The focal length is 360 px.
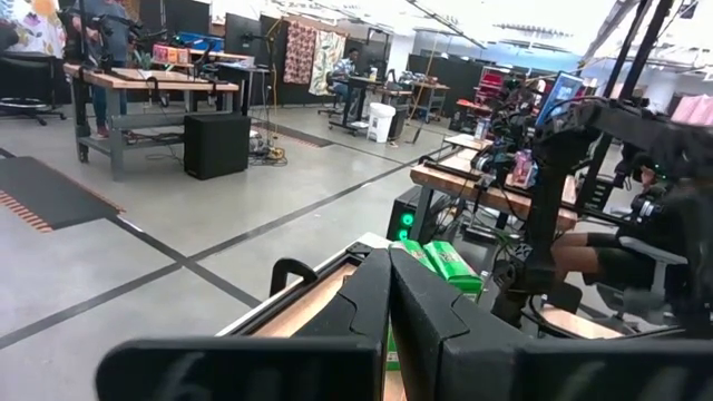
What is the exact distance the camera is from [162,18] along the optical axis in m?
4.103

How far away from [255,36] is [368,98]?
8.405ft

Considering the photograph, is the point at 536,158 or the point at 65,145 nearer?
the point at 536,158

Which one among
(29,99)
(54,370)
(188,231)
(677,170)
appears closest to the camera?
(677,170)

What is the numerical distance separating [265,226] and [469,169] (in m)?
1.746

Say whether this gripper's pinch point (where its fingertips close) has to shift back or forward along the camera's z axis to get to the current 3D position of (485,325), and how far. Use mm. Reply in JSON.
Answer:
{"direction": "back", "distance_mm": 47}

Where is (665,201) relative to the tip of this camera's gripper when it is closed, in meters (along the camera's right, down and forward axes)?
(0.369, -0.022, 0.331)

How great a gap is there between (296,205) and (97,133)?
2.220m

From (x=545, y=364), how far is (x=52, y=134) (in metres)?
5.437

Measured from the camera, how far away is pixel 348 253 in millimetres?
897

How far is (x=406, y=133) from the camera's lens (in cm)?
673.7

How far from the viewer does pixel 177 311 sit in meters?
1.888

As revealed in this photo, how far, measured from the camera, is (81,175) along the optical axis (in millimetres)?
3202

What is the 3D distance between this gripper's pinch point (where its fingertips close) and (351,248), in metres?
0.816

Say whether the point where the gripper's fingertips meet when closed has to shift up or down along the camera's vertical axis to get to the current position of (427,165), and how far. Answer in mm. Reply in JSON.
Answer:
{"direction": "up", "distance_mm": 235}

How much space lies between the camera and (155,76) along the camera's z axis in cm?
326.2

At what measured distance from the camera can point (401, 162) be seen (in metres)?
5.650

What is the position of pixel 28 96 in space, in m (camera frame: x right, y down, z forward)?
(-3.914, -1.271, 4.231)

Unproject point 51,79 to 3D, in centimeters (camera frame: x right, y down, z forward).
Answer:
(-374.4, -151.3, 435.3)

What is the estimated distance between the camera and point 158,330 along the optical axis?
5.716ft

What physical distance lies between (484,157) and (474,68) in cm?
453.3

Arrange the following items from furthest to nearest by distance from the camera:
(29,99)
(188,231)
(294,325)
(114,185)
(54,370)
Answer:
(29,99) → (114,185) → (188,231) → (54,370) → (294,325)

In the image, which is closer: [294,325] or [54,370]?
[294,325]

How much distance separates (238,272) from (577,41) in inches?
212.49

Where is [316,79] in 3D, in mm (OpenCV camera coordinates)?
(-625, -1855, 5391)

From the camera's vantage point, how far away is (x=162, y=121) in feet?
11.680

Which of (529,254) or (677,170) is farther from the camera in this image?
(529,254)
